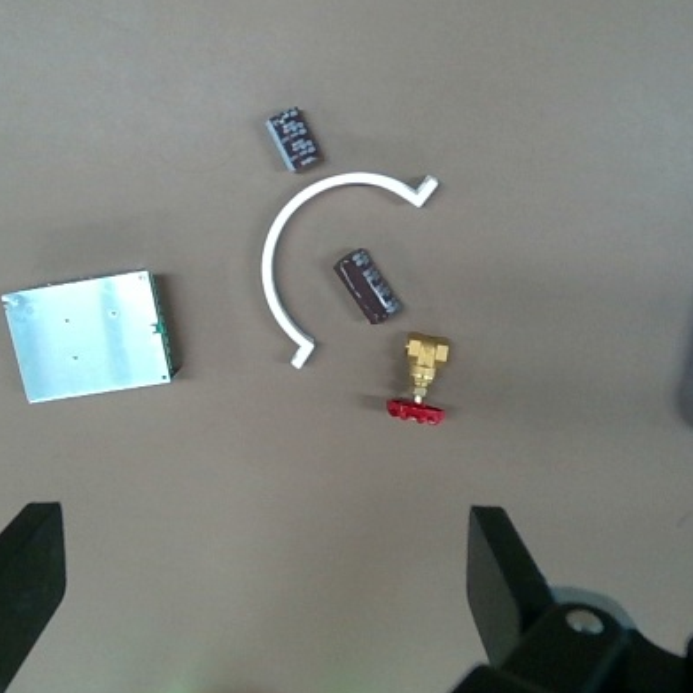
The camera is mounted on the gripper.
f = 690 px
right shift needed to reach the white curved bracket? Yes or no?
Answer: yes
How far away along the pointing direction is the white curved bracket from the gripper fingertips in centimetres? No need to be exact.
Answer: 41
depth of the dark maroon capacitor at (357, 268)
Use centimetres. No need to be exact.
Answer: 58
To aim straight at the white curved bracket, how far up or down in the end effector's frame should the gripper travel in centimetres? No need to be exact. Use signs: + is down.
Answer: -10
Shift the hand to face the dark maroon capacitor at (357, 268): how much over and up or down in centimetres? No need to be exact. Use signs: + is right and down.
Answer: [5, -4]
